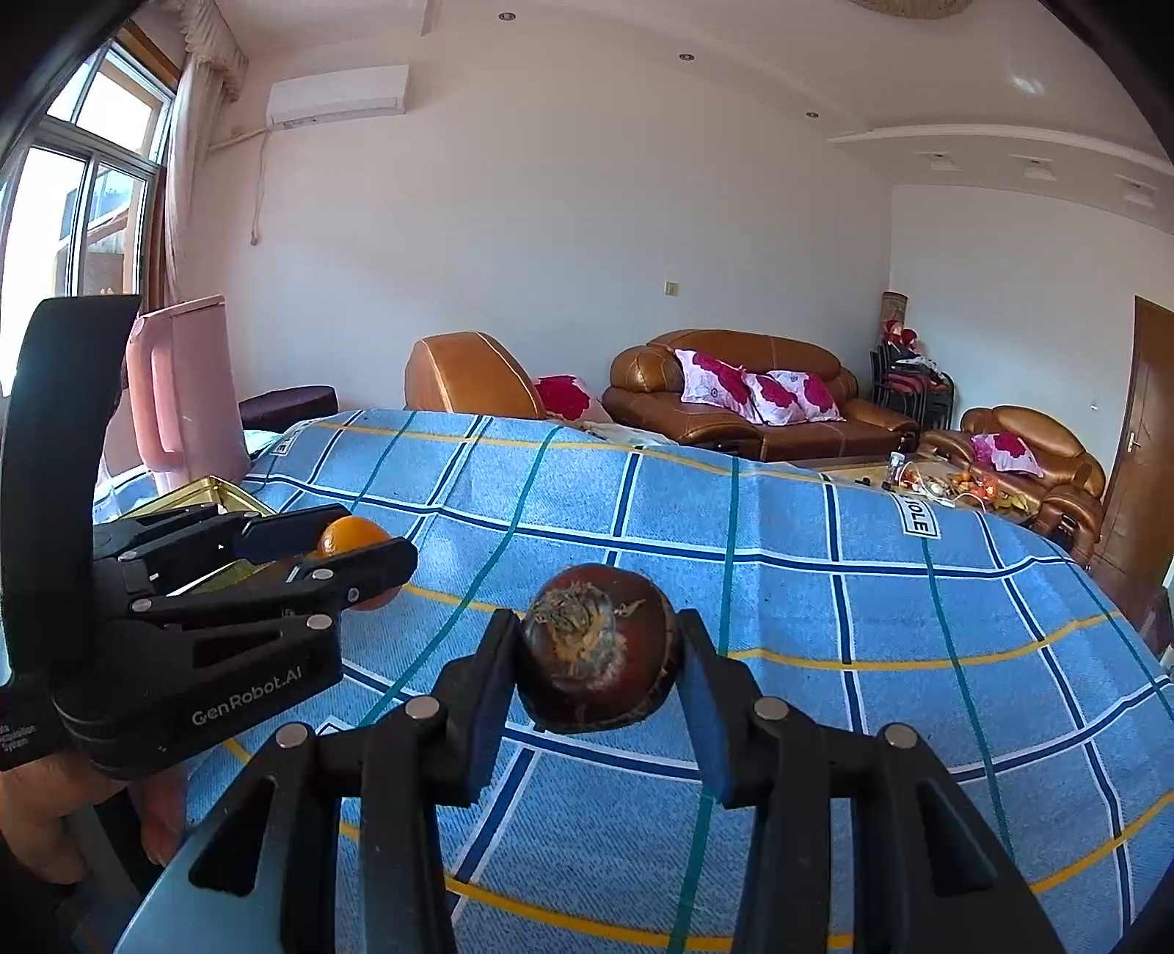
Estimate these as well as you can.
- When the orange at <352, 531> is the comparison point, does the dark round fruit at <601, 641> sit farther from the camera or closer to it?
= closer
- With the dark round fruit at <601, 641> as the goal, is the required motion of the orange at <352, 531> to the left or to the right in the image?
= right
- Estimate the width of the dark round fruit at <601, 641>: is it above 6 cm? True or false?
= False.
